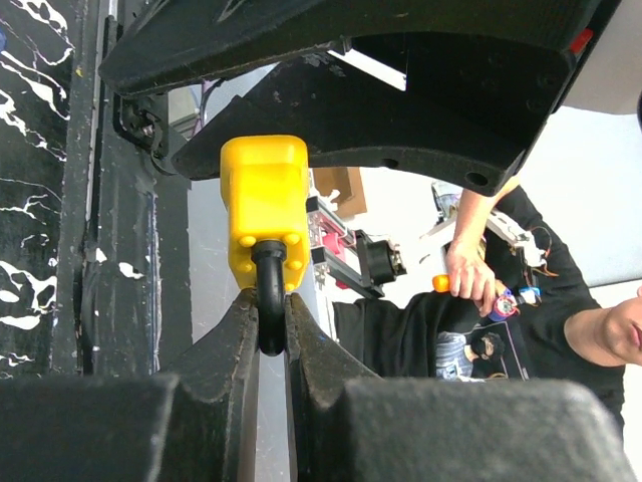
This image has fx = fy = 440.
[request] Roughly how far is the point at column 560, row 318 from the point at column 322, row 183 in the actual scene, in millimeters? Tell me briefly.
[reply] About 1598 millimetres.
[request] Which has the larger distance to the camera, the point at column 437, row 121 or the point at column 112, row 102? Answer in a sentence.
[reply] The point at column 112, row 102, it's more distant.
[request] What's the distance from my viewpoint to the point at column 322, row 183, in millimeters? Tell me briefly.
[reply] Close to 2412 millimetres.
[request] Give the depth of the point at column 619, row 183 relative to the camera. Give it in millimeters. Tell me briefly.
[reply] About 2394 millimetres from the camera.
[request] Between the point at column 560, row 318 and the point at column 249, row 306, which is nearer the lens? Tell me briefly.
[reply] Going with the point at column 249, row 306.
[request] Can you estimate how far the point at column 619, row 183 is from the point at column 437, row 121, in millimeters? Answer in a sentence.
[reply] The distance is about 2704 millimetres.
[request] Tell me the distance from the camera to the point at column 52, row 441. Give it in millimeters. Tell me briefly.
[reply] Somewhere near 28 millimetres.
